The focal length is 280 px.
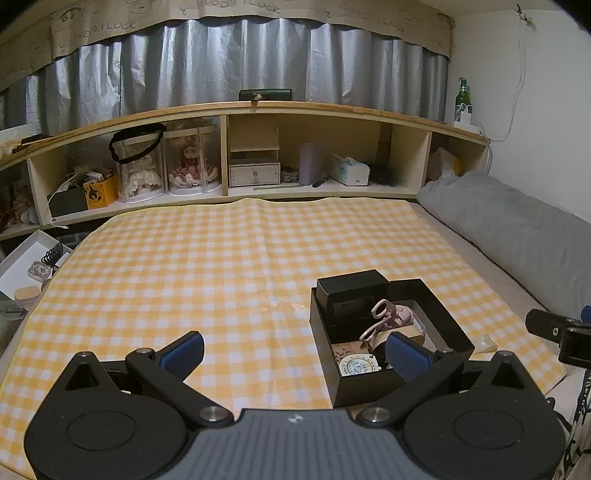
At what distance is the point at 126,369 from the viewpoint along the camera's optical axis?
87 millimetres

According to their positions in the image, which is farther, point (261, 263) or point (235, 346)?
point (261, 263)

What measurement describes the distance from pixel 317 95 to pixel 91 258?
1042 millimetres

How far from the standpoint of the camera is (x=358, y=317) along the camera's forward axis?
415 mm

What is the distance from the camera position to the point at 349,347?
1.309 ft

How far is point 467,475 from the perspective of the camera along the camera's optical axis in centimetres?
3.6

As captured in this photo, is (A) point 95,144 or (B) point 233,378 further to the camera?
(A) point 95,144

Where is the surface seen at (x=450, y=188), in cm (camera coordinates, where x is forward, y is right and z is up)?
(83.8, 55.4, 29.0)

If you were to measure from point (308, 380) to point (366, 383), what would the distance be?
95 millimetres

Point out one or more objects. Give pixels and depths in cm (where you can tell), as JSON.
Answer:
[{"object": "smaller black box", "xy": [351, 290], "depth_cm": 38.3}, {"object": "pink eyelash curler", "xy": [378, 324], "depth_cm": 40.4}, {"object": "black open box", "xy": [448, 321], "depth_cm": 38.6}, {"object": "green bottle", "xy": [462, 99], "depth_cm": 92.1}, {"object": "white tray", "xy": [22, 258]}, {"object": "yellow checked cloth", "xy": [221, 266], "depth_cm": 58.4}]

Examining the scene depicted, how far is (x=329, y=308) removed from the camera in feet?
1.28

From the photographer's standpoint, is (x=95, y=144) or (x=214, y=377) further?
(x=95, y=144)

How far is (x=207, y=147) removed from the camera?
2.659ft

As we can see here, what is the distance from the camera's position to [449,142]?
1.14m

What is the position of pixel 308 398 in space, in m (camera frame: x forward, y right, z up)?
(0.340, 0.019, -0.172)

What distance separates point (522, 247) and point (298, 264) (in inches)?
24.60

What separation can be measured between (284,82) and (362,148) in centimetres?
44.9

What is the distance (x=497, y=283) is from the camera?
585 millimetres
